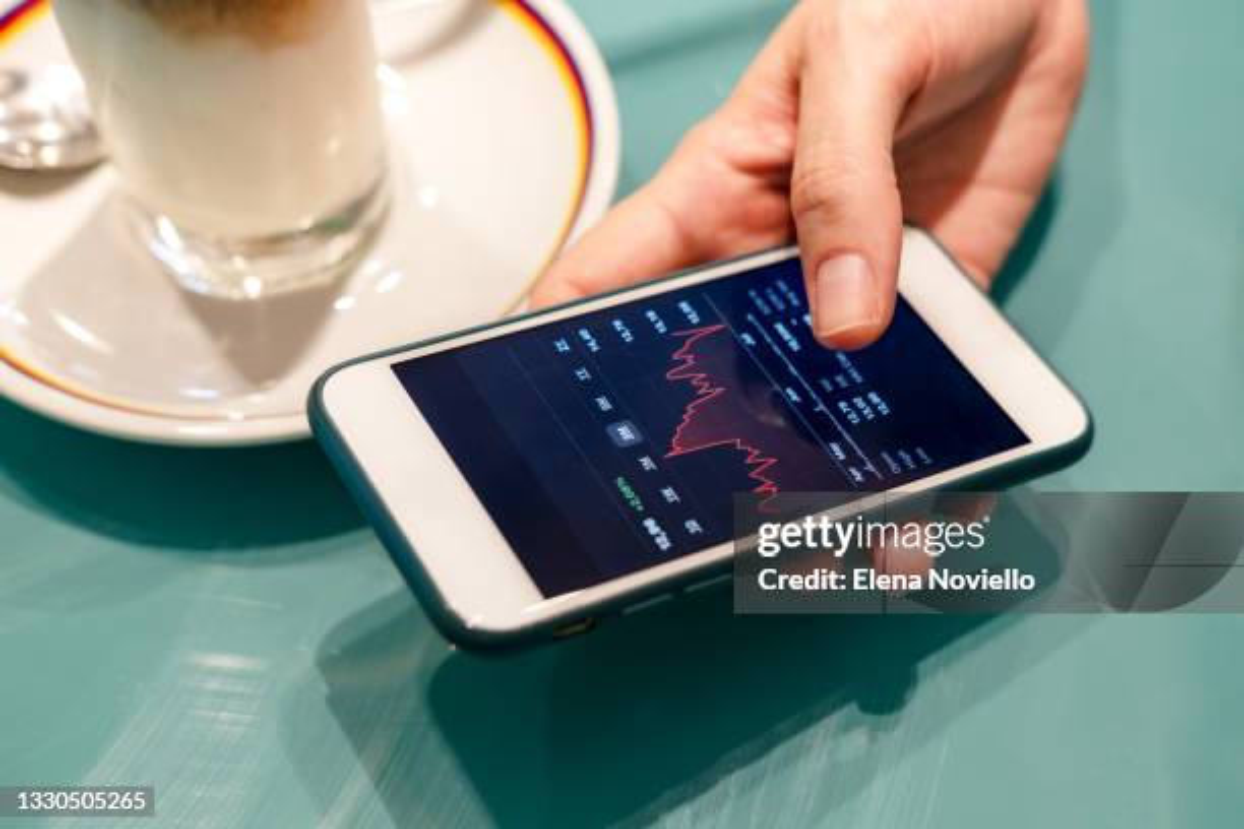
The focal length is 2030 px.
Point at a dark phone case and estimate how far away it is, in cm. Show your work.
Position in the image: (612, 606)
Opposite edges: (368, 521), (1082, 454)
Apparent size = √((1082 - 368)² + (521 - 454)²) = 717 px
True size ≈ 13.4 cm
Distance = focal length · true size / apparent size = 2030 · 13.4 / 717 = 37.9 cm
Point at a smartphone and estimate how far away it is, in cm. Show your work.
Position in the image: (669, 435)
Opposite edges: (352, 490), (1041, 362)
Apparent size = √((1041 - 352)² + (490 - 362)²) = 701 px
True size ≈ 13.9 cm
Distance = focal length · true size / apparent size = 2030 · 13.9 / 701 = 40.3 cm
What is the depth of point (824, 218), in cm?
40.8
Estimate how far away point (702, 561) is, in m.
0.38
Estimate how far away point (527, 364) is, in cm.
41.0
